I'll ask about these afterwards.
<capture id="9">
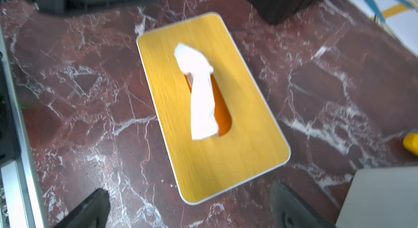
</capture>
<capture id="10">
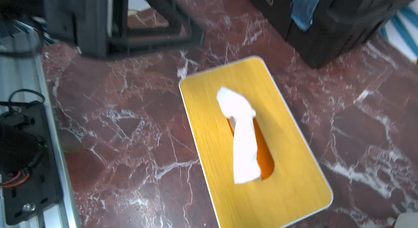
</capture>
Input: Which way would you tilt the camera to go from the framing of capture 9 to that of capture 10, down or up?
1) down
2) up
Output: 2) up
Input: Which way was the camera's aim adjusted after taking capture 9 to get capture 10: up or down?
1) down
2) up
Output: 2) up
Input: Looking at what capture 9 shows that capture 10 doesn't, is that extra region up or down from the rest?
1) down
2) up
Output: 1) down
